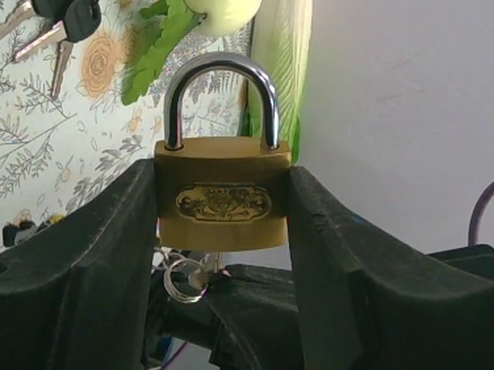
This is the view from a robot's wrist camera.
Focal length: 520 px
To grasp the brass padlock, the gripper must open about 1.4 inches.
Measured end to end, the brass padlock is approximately 2.2 inches.
